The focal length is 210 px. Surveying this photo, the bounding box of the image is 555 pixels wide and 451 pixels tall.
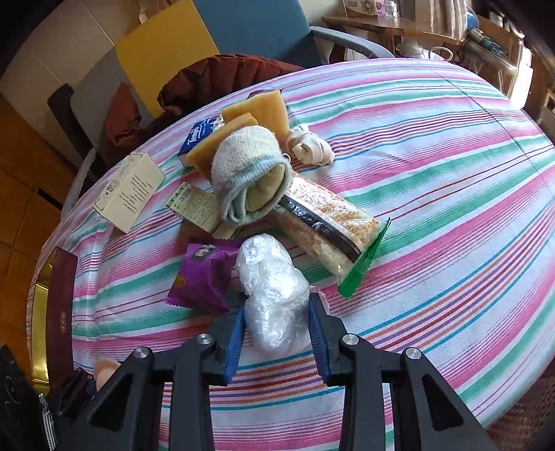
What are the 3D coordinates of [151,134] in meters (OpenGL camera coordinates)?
(-0.387, 0.333, -0.516)

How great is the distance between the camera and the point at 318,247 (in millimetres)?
135

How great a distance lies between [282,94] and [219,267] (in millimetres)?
280

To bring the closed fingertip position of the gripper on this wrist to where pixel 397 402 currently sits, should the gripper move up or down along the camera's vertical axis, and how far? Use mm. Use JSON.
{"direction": "down", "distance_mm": 22}

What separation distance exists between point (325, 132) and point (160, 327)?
0.851 ft

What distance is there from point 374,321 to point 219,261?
0.368 feet

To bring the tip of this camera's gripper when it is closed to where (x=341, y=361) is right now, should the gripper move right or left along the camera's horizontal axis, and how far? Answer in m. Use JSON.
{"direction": "right", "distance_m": 0.023}

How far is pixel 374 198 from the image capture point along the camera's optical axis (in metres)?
0.161

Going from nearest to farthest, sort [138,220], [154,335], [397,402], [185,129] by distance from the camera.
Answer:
1. [397,402]
2. [154,335]
3. [138,220]
4. [185,129]

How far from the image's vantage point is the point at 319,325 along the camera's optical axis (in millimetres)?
86

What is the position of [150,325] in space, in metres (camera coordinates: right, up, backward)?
(-0.119, -0.079, -0.165)

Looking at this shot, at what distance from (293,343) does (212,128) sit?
252 millimetres

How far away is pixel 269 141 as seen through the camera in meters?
0.142

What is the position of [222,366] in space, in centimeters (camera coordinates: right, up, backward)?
(-1.9, -4.4, -6.4)

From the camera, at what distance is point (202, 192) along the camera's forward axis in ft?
0.579

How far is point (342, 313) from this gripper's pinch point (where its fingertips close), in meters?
0.044

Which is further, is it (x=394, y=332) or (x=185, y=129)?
(x=185, y=129)

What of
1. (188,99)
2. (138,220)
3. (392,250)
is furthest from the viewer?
(188,99)

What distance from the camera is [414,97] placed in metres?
0.204

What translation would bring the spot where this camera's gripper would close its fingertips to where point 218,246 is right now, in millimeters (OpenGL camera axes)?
(-44, 33, -25)

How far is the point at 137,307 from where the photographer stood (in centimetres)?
17.8

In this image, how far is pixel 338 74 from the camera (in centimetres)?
26.7

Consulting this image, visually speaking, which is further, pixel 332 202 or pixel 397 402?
pixel 332 202

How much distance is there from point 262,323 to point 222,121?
0.815 feet

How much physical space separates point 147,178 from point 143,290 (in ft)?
0.468

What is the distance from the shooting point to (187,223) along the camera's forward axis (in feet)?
0.675
